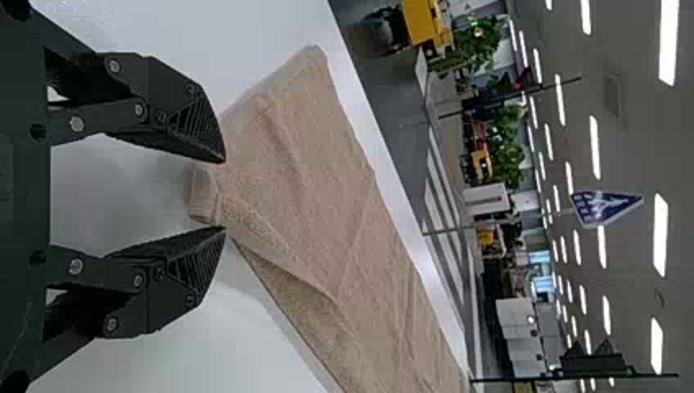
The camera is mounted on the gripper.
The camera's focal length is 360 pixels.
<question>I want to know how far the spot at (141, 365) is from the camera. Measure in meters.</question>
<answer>0.22</answer>
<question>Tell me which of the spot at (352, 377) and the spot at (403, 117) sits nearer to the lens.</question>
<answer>spot at (352, 377)</answer>
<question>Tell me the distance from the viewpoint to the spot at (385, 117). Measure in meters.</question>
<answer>3.90</answer>
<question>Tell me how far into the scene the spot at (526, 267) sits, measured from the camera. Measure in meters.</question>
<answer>8.51</answer>
